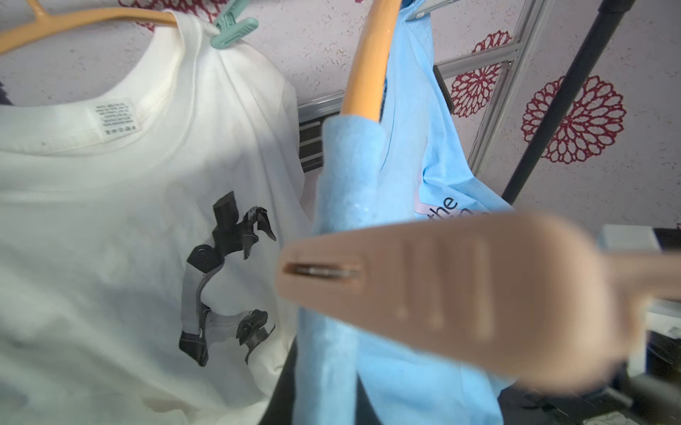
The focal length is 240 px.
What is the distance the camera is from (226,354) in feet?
1.037

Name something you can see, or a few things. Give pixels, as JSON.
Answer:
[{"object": "pink clothespin", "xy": [443, 291]}]

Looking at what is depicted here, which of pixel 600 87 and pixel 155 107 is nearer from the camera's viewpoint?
pixel 155 107

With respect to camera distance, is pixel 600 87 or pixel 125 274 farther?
pixel 600 87

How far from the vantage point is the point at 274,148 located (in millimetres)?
287

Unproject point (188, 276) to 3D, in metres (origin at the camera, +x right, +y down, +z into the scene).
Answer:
(-0.132, 0.060, 0.233)

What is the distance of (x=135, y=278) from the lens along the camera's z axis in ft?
0.611

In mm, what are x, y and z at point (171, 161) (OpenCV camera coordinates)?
(-126, -38, 198)

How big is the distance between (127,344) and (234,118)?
0.201 meters

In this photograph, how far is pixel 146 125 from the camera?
18.4cm

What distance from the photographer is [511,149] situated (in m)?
0.756

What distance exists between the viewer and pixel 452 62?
1.853 ft

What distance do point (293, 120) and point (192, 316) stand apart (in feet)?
0.805

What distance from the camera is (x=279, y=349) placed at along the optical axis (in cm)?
23.5

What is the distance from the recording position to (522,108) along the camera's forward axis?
68.7 cm

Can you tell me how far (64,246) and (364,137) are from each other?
0.643 ft

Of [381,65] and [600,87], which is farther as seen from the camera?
[600,87]

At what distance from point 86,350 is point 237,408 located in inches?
6.96
